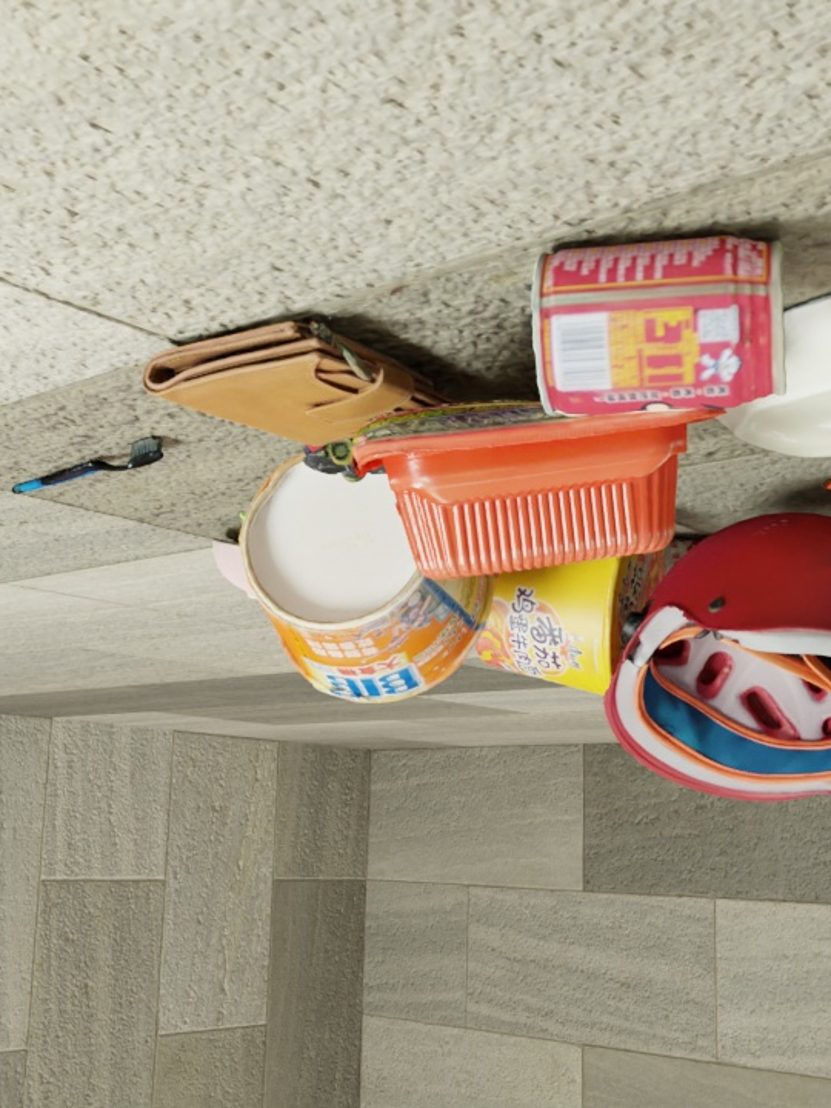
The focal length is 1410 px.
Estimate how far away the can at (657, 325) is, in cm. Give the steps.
Opposite edges: (532, 325), (782, 325)
Real size ≈ 9.9 cm
Size in pixels = 782 - 532 = 250 px
Depth = focal length × real size / size in pixels = 1410 × 9.9 / 250 = 55.8 cm
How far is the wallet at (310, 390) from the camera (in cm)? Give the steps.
Opposite edges: (142, 379), (441, 400)
Real size ≈ 14.9 cm
Size in pixels = √((441 - 142)² + (400 - 379)²) = 300 px
Depth = focal length × real size / size in pixels = 1410 × 14.9 / 300 = 70.0 cm
